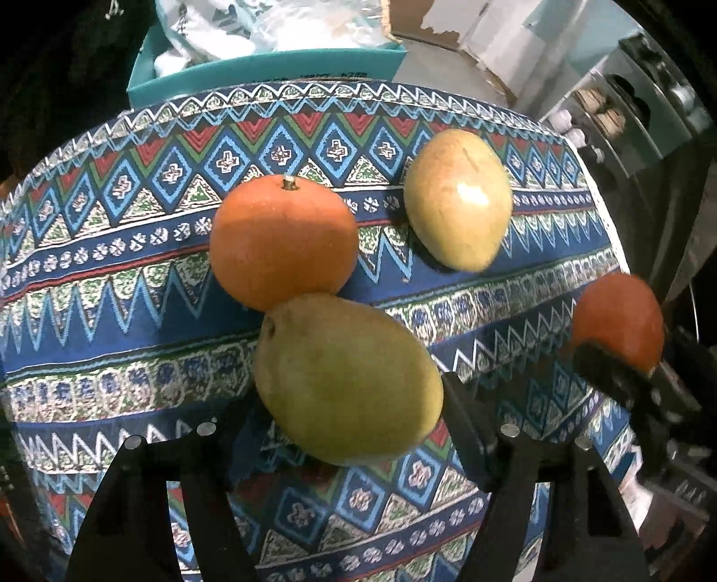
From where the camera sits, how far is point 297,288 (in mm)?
99

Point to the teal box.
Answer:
[269,72]

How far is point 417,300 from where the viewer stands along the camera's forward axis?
16.2cm

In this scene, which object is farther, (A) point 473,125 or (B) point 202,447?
(A) point 473,125

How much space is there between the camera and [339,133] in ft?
0.522

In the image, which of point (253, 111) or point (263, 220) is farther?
point (253, 111)

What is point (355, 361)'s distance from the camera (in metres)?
0.076

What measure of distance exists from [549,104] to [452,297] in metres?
1.320

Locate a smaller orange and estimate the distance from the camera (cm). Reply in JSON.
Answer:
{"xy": [282, 242], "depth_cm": 9.0}

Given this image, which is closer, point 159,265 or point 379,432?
point 379,432

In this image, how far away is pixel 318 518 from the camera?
0.369 feet

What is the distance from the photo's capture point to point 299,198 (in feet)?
0.305

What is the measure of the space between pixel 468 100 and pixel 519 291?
0.614ft

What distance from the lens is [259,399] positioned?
85 millimetres

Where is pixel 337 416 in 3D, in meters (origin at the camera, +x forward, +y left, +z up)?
(0.074, 0.006, -0.033)

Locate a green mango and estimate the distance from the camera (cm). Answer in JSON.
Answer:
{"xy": [347, 378], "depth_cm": 7.5}

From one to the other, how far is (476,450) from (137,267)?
0.174m

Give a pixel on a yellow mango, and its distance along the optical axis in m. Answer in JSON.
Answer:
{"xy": [457, 199], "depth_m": 0.121}

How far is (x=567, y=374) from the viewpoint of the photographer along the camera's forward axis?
17.9 centimetres

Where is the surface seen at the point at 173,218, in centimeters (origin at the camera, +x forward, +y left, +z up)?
(12.6, 10.4, 4.8)

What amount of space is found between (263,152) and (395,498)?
22.0 cm
